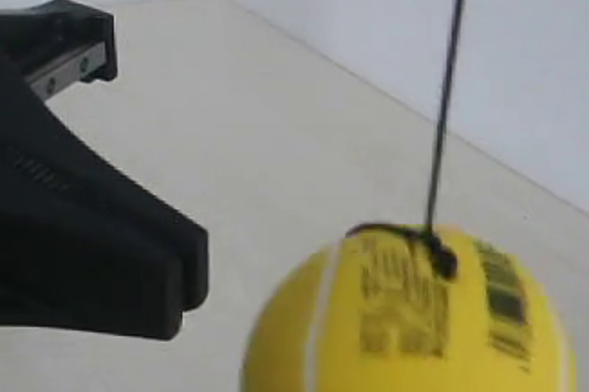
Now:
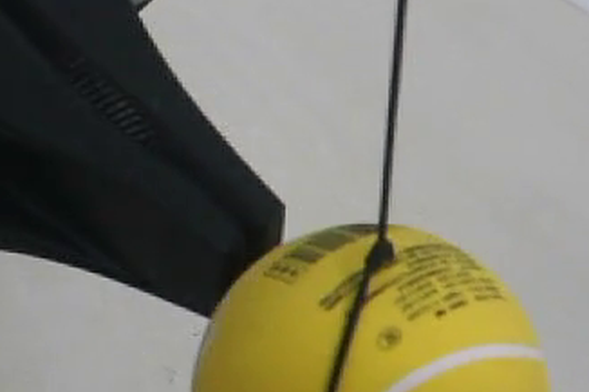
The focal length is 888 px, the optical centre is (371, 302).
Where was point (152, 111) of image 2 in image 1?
moved
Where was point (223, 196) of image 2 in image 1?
moved
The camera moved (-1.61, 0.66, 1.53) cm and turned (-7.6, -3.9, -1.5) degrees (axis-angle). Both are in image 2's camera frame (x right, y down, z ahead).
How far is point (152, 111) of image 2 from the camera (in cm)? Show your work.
Same point in image 1: it moved, so can't triangulate
Depth ≈ 14.1 cm
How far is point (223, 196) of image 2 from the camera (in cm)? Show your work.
Same point in image 1: it moved, so can't triangulate
Depth ≈ 14.4 cm
